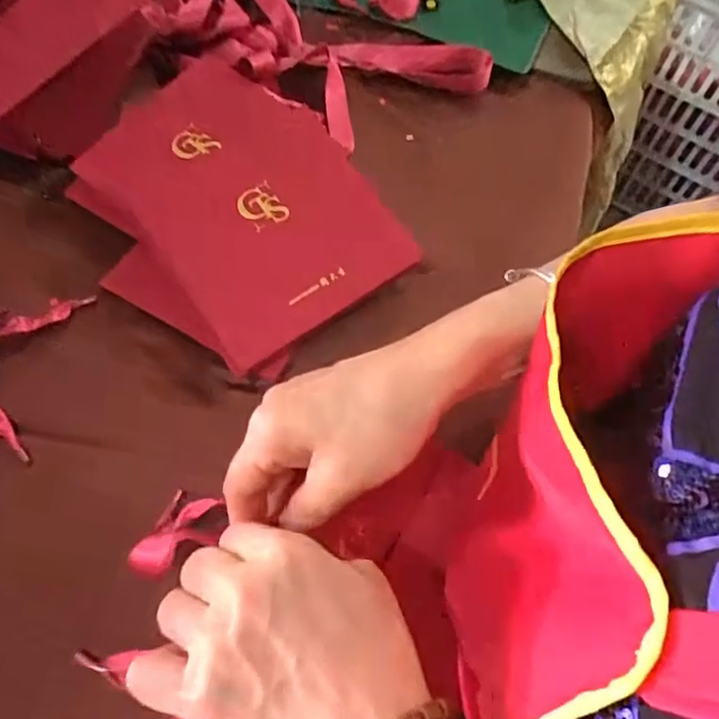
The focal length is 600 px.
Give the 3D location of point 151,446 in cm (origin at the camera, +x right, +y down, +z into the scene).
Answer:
(-12.5, 5.2, 36.1)

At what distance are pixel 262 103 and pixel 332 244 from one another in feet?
0.443

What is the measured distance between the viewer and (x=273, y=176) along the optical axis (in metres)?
0.399

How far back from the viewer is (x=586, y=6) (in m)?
0.493

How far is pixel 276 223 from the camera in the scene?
1.273ft

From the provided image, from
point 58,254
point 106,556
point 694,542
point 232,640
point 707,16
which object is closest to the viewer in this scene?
point 694,542

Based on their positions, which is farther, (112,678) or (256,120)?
(256,120)

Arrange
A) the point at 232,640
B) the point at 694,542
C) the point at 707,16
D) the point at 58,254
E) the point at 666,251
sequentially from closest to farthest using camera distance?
the point at 694,542
the point at 232,640
the point at 666,251
the point at 58,254
the point at 707,16

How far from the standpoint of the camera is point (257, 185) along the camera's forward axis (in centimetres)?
39.4

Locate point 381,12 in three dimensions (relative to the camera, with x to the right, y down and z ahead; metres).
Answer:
(0.018, -0.280, 0.484)

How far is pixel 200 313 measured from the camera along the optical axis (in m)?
0.381

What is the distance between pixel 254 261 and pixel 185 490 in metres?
0.147

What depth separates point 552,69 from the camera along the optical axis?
49.6cm

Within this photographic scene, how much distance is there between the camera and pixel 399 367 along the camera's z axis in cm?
25.2

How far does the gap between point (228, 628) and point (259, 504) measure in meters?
0.064

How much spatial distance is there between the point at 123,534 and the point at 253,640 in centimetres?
17.4

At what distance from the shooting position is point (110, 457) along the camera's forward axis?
1.173ft

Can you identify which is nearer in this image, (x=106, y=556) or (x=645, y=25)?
(x=106, y=556)

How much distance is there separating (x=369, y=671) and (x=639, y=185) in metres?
1.070

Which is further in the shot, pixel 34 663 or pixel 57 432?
pixel 57 432

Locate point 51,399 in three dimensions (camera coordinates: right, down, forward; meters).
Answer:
(-0.188, 0.025, 0.367)

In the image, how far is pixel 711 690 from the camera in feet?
0.443

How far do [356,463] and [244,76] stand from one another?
33.1cm
